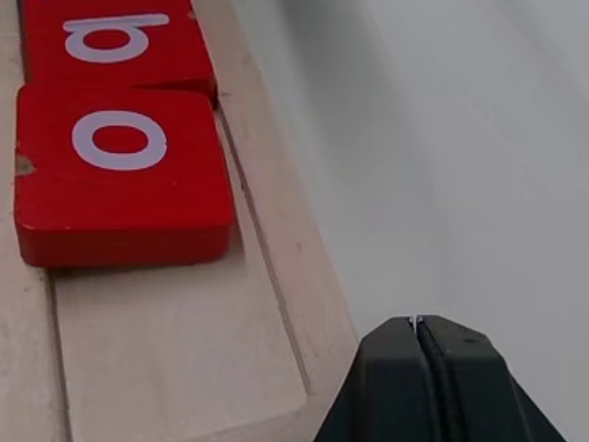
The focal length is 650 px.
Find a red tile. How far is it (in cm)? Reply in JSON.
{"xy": [123, 181], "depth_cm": 10.6}
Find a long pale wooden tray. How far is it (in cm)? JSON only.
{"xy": [69, 400], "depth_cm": 9.7}
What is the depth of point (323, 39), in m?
0.160
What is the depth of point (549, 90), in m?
0.164
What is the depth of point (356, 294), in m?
0.119
